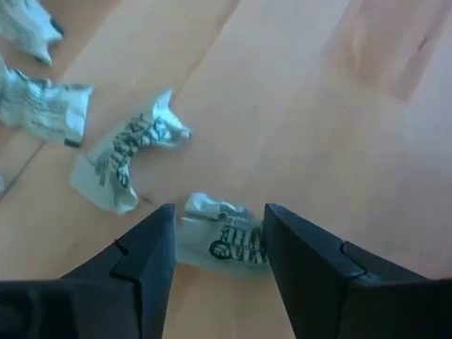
the stray packet at [219, 239] observed depth: 10.3 centimetres
the stray packet at [219, 239] vertical offset from gripper line, end-effector frame: down 0.3 centimetres
